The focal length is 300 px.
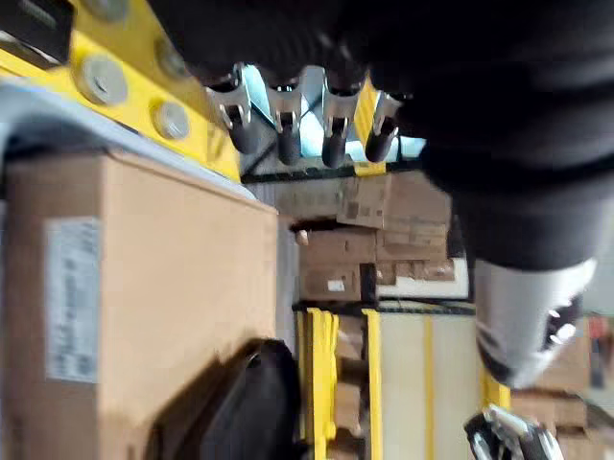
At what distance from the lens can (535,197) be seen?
67 millimetres

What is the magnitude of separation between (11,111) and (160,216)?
11.2cm

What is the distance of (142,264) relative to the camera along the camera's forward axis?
242mm

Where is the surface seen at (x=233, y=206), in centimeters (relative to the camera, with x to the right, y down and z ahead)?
(-10.5, -5.3, 38.9)

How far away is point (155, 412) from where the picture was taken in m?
0.26

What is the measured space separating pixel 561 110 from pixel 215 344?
347 mm

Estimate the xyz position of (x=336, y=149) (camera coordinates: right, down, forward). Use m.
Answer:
(0.014, -0.061, 0.183)

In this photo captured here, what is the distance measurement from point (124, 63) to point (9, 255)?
0.47 metres

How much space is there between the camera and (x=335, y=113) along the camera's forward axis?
147mm

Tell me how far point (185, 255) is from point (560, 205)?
0.29 m

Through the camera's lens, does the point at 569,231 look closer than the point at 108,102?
Yes

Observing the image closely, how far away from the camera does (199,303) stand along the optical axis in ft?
1.02

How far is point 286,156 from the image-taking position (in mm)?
164

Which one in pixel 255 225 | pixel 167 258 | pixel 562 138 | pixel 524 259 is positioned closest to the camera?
pixel 562 138

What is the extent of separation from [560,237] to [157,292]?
0.889 feet

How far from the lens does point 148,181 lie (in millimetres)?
249

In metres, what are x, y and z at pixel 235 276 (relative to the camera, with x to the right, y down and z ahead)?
(-0.101, 0.038, 0.386)

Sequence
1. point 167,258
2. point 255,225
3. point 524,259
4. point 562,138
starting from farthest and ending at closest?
point 255,225 → point 167,258 → point 524,259 → point 562,138

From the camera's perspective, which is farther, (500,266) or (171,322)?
(171,322)

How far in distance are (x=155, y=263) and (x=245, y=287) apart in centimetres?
16.7

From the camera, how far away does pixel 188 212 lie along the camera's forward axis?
0.30 metres

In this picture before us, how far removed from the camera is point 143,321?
244 mm

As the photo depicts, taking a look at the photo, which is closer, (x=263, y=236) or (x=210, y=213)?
(x=210, y=213)
